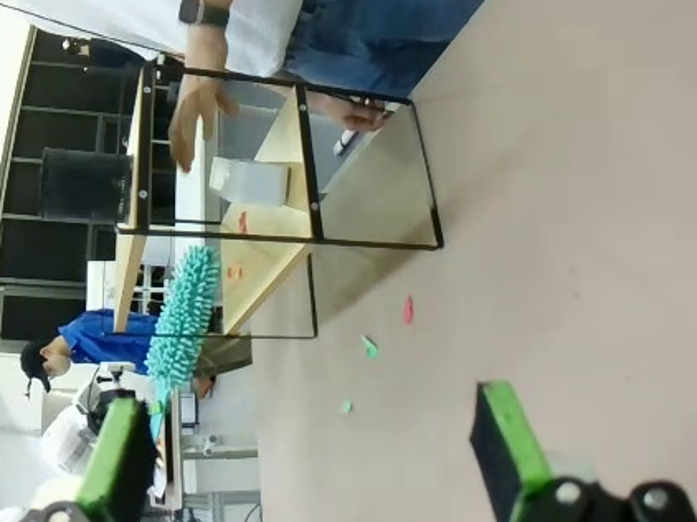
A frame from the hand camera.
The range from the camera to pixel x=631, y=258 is 17 inches.
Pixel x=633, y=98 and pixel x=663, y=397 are 9 inches apart.
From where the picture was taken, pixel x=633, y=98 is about 16 inches away.
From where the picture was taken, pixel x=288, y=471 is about 43 inches away.
